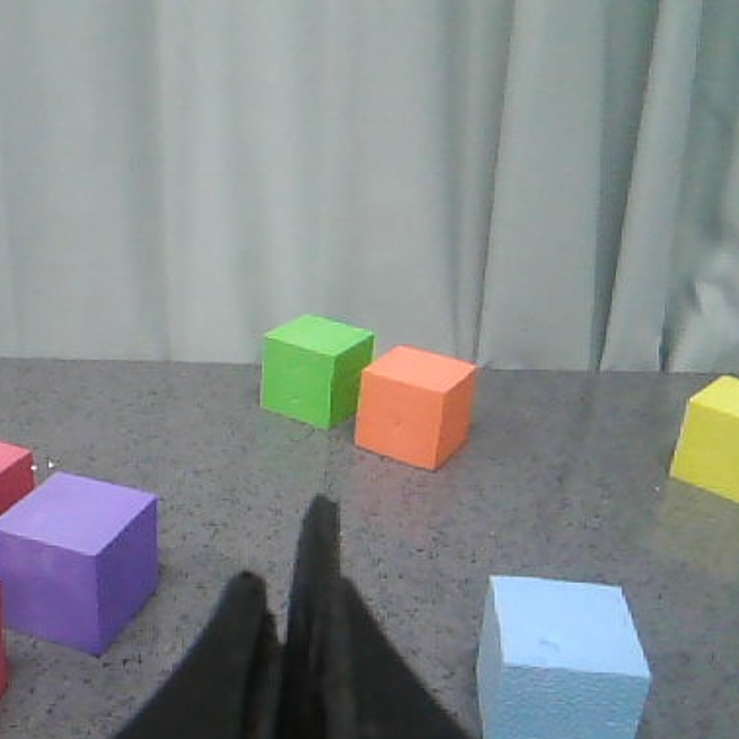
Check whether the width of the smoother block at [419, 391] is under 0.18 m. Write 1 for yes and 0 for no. 1
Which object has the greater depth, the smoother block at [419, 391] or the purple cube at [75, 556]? the smoother block
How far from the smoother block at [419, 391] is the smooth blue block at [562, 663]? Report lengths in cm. 26.7 cm
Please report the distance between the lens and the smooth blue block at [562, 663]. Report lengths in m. 0.397 m
